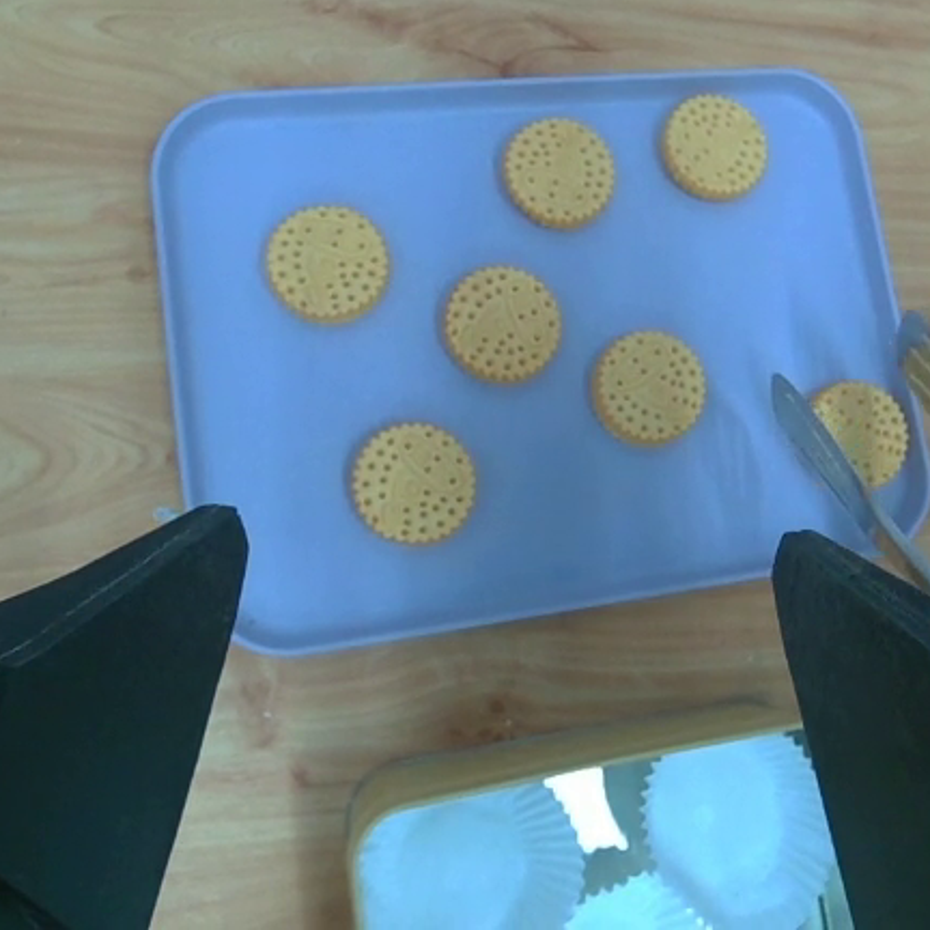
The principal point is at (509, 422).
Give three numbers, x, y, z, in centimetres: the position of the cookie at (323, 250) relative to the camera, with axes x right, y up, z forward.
(-7.4, 6.8, 37.0)

